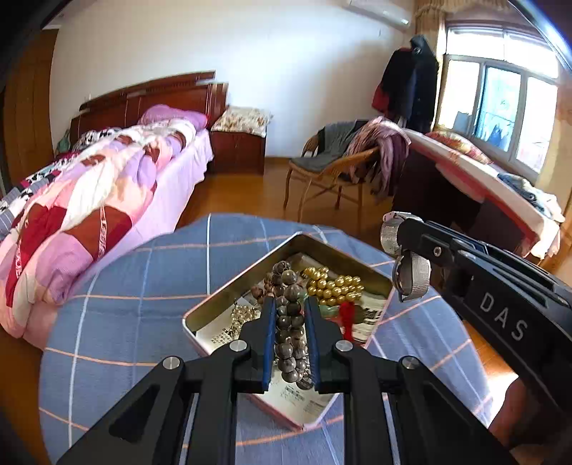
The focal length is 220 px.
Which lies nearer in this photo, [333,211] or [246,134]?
[333,211]

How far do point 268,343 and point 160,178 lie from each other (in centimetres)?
104.9

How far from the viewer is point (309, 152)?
56.34 inches

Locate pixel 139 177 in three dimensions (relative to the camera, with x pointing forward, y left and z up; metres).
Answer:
(0.670, 0.567, 0.265)

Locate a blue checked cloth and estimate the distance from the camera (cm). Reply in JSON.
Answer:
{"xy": [124, 304], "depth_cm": 21.6}

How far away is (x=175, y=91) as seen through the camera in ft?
5.08

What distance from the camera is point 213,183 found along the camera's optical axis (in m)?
1.87

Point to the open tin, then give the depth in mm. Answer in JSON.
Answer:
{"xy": [214, 300], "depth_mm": 212}

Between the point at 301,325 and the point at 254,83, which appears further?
the point at 254,83

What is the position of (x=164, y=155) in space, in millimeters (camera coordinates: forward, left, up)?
(948, 648, 477)

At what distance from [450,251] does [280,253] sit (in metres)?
0.23

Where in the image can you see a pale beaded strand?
(241, 315)

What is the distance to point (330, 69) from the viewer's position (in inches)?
69.15

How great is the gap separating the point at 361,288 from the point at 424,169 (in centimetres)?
136.9

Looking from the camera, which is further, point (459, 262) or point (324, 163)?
point (324, 163)

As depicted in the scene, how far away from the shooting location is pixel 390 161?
960 millimetres

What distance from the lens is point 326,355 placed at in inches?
2.92

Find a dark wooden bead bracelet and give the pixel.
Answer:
[290, 324]

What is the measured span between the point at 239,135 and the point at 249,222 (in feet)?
5.81

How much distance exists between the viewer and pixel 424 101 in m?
1.43

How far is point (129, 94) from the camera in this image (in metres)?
1.44
